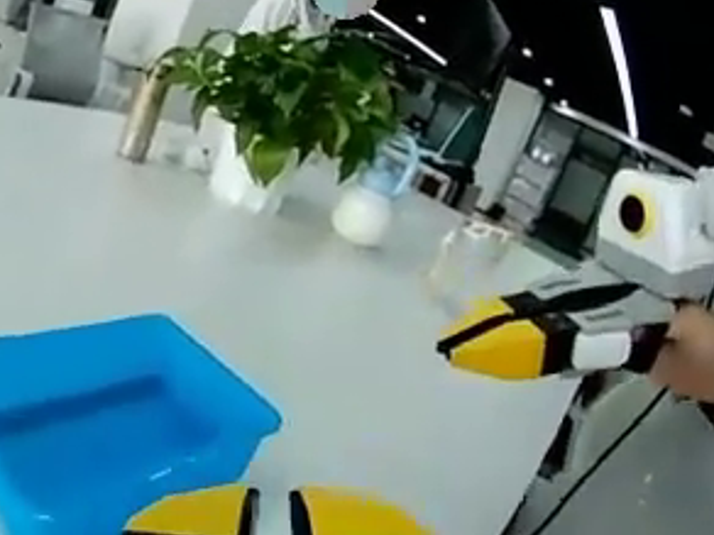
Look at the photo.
From the surface at (106, 125), how far is the surface at (30, 257)? Round it. Tell me briefly.
Somewhere around 0.67 meters.

From the surface at (355, 101), how far is the surface at (64, 384)? Round it. Tell me briefly.
Somewhere around 0.62 meters.

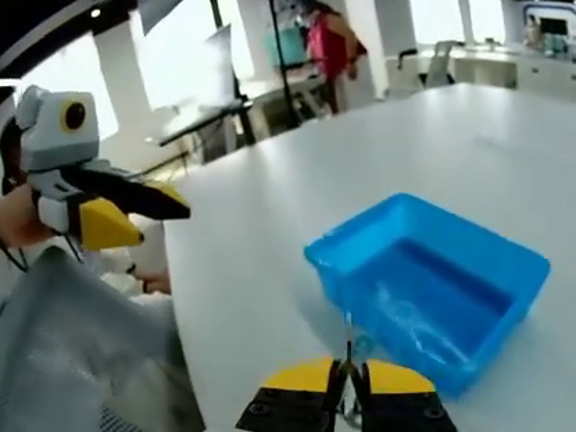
From the surface at (342, 231), how far is the surface at (340, 199)? Round it. Tell me briefly.
Somewhere around 0.16 meters.

From the surface at (308, 100), how far is the surface at (393, 107)? Round it. Tell me briefly.
Somewhere around 1.72 meters.

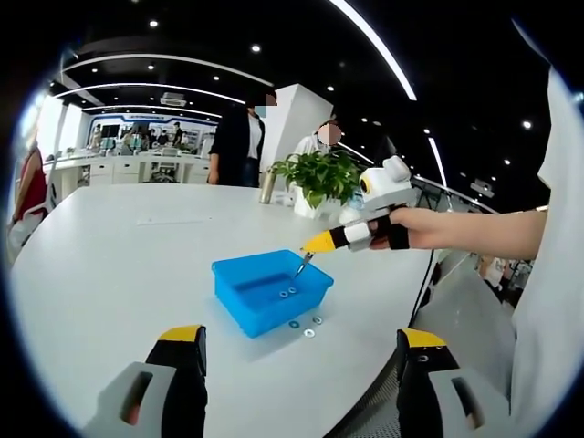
From the surface at (205, 273), how far is the surface at (208, 380)? Round it. Tell me briefly.
Somewhere around 0.21 meters.

From the surface at (276, 156), how far is the surface at (168, 207)? Round it. Tell me briefly.
Somewhere around 2.82 meters.

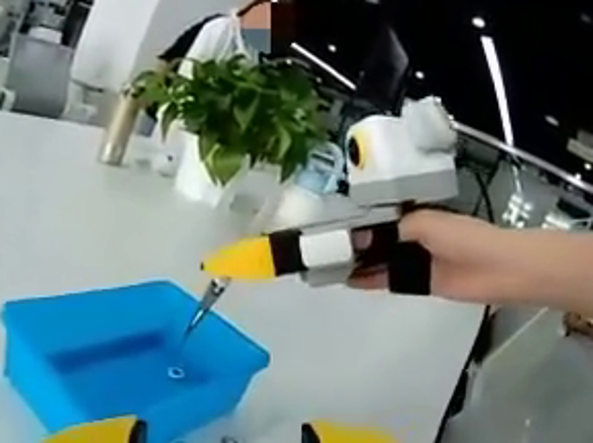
From the surface at (185, 374), how far is the surface at (550, 261)? Round it. Tell me briefly.
Somewhere around 0.30 meters.

From the surface at (378, 179), how far is the surface at (382, 152)? Round it. Tell me briefly.
Somewhere around 0.02 meters.

